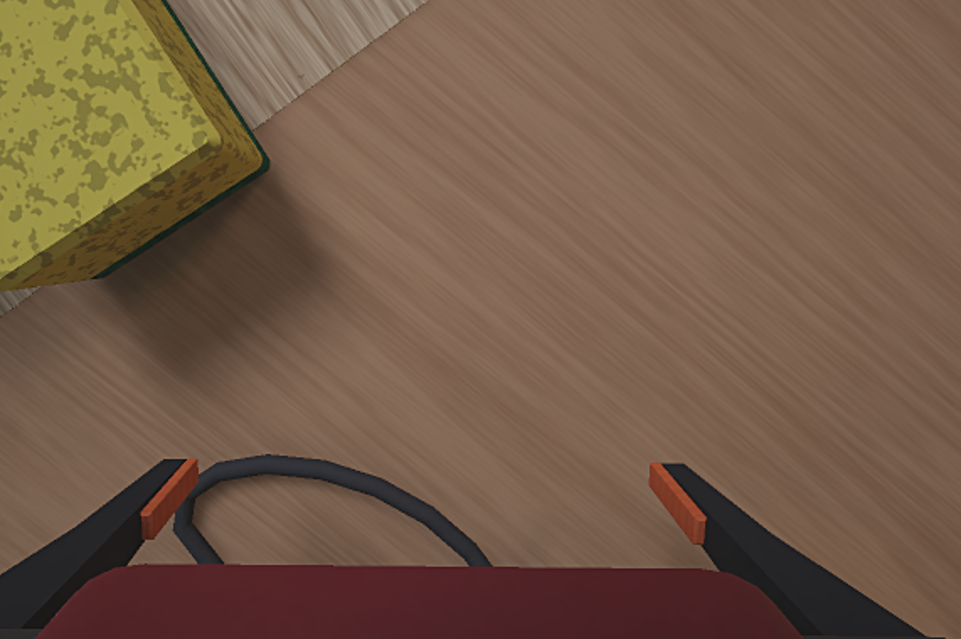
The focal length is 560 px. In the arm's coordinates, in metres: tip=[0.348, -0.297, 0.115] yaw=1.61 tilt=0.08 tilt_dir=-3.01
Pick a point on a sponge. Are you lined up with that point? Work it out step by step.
Sponge: at (46, 76)
Going straight down, the gripper lands at: (425, 414)
Gap right in the image ~ -0.073 m
Gap up in the image ~ 0.079 m
Image right, in the arm's axes = (cos(yaw), sin(yaw)) = (cos(1.61), sin(1.61)) = (-0.039, 0.999)
Image up, in the arm's axes = (-sin(yaw), cos(yaw)) = (-0.999, -0.039)
Move = gap right * image right + gap up * image up = -0.073 * (-0.039, 0.999) + 0.079 * (-0.999, -0.039) = (-0.076, -0.076) m
Goal = tip + move = (0.348, -0.297) + (-0.076, -0.076) = (0.272, -0.373) m
Length of the move = sqrt((-0.076)**2 + (-0.076)**2) = 0.107 m
Lined up (within 0.02 m)? 0.107 >= 0.02, so no
